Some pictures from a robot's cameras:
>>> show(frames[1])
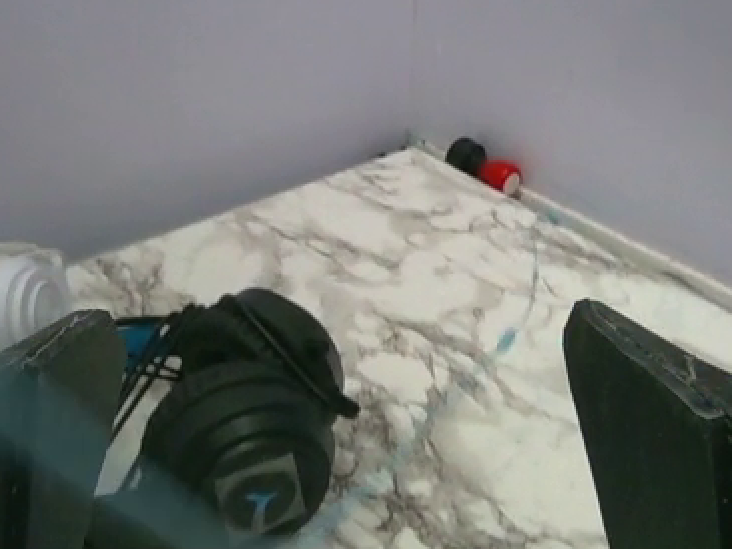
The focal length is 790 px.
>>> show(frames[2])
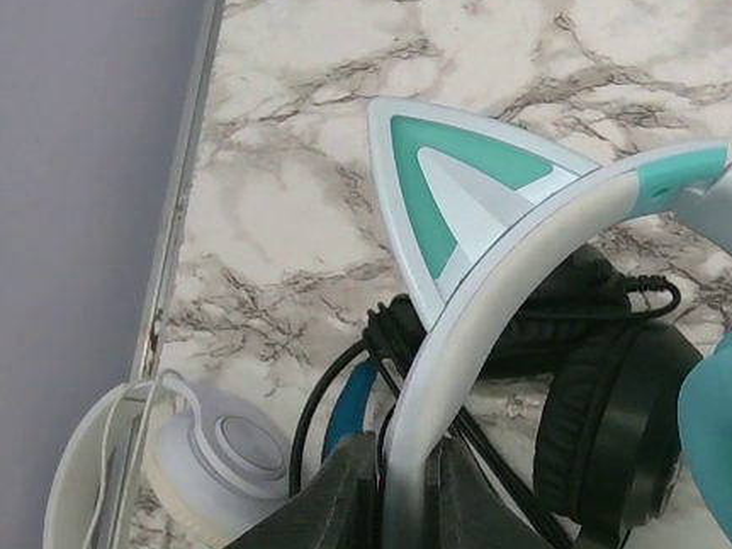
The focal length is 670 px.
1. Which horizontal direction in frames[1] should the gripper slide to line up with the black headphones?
Left.
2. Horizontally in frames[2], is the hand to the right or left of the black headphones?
Left.
